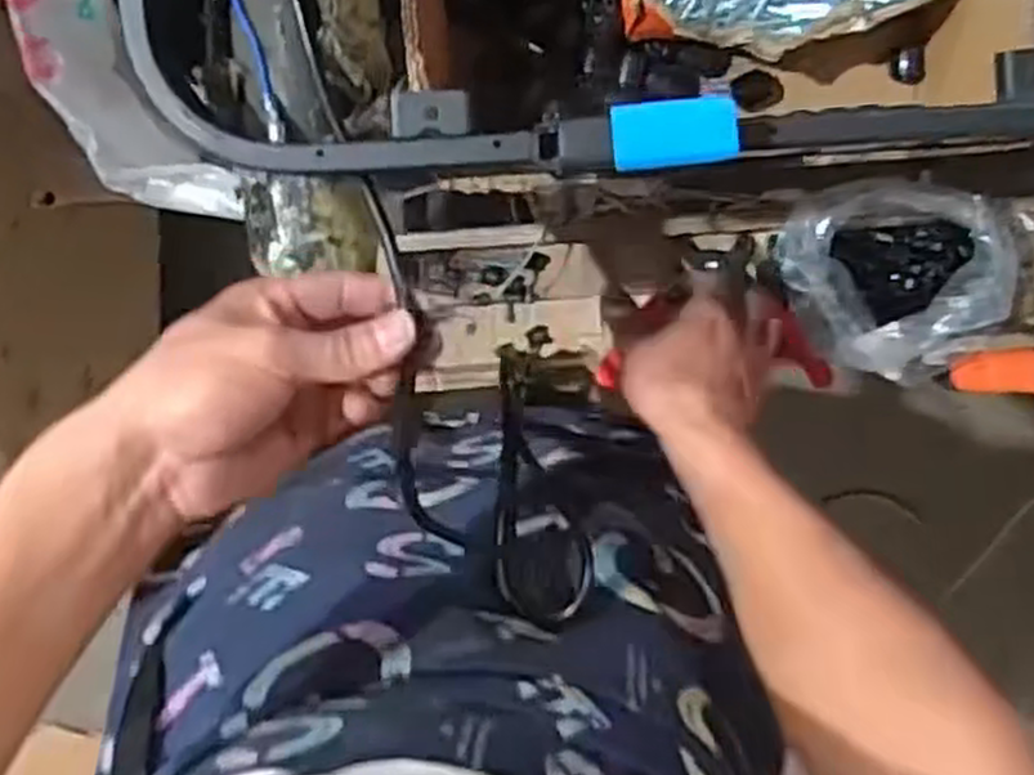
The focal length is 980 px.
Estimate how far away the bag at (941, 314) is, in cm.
75.1
